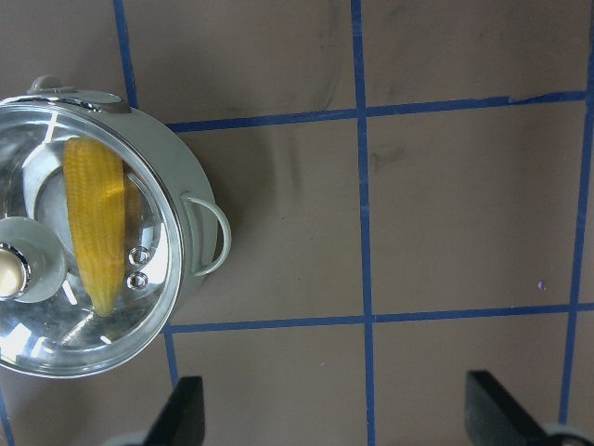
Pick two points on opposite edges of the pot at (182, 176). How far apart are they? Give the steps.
Physical span ~ 24.9 cm
Edge pixels: (115, 95), (115, 367)
Span in pixels = 367 - 95 = 272 px
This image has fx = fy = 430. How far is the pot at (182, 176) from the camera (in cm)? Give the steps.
Depth = focal length * physical span / span in pixels = 430 * 24.9 / 272 = 39.4 cm
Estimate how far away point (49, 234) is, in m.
0.334
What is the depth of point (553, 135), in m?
0.451
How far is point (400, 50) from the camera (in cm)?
43.7
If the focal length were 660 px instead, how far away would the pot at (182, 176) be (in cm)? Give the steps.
Depth = focal length * physical span / span in pixels = 660 * 24.9 / 272 = 60.4 cm
